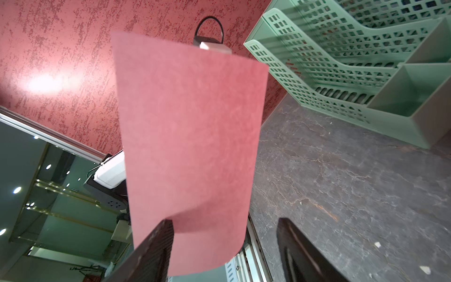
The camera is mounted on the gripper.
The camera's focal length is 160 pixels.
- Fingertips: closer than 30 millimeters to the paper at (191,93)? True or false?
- False.
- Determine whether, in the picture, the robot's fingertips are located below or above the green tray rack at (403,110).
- Below.
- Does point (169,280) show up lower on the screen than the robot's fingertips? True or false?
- True.
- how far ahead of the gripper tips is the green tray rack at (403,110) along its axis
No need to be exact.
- ~9 inches.
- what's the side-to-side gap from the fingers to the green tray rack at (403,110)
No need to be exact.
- 13 inches right.
